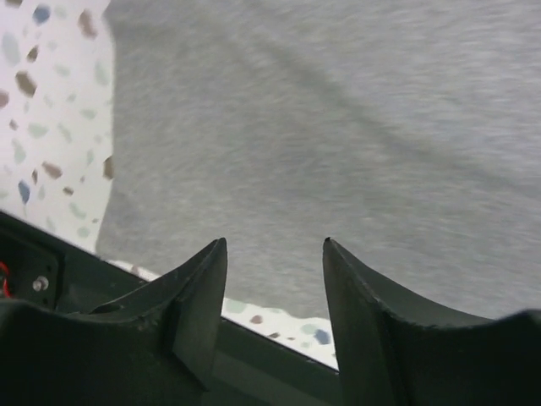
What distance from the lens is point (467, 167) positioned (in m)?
0.21

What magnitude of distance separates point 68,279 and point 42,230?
0.05 m

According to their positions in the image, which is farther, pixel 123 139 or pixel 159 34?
pixel 123 139

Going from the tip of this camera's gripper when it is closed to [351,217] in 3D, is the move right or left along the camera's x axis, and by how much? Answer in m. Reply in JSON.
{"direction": "right", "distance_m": 0.055}

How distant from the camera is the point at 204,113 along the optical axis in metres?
0.25

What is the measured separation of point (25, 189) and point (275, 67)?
0.858ft

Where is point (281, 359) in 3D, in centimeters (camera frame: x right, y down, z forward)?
(0.4, 13.4, 29.2)

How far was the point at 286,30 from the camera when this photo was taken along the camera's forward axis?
216 mm

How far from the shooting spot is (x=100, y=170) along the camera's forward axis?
283mm

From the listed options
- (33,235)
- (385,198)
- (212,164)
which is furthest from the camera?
(33,235)

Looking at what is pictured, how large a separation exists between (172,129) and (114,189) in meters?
0.08

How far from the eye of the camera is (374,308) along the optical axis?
74 millimetres

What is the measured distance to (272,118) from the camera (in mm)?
235

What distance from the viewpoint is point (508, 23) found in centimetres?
18.8

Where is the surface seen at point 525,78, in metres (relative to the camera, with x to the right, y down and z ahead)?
(0.146, -0.076, 0.193)

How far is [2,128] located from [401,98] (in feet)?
1.10

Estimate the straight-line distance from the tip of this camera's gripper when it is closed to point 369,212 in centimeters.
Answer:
11.3

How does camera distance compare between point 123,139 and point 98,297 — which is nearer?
point 123,139

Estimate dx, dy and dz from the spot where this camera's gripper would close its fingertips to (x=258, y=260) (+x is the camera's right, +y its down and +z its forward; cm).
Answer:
(-1.4, 2.4, 12.2)

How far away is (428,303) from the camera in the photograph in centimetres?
7.9

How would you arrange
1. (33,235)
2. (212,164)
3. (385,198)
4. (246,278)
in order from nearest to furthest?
(385,198)
(212,164)
(246,278)
(33,235)

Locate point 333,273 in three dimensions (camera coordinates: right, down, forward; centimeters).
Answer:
(2.0, 2.4, 12.0)

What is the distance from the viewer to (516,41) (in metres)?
0.19

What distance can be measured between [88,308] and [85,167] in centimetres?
14.4

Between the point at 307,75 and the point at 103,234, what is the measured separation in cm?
22.6

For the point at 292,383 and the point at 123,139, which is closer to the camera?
the point at 123,139

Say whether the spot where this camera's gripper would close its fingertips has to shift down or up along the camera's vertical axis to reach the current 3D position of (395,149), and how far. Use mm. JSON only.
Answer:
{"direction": "up", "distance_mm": 57}
